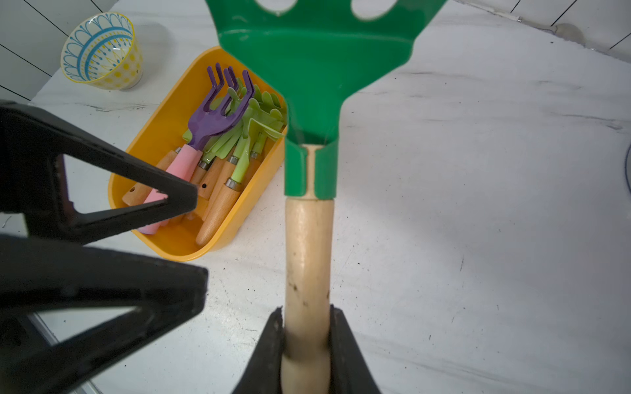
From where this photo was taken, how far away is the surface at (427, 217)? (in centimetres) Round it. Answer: around 28 cm
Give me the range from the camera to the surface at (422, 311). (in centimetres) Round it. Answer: around 25 cm
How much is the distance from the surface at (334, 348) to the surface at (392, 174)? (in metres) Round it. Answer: around 0.26 m
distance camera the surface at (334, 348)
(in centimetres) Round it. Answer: around 7 cm
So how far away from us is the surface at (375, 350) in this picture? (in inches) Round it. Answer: around 10 in
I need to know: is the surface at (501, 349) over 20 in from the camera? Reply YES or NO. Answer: NO
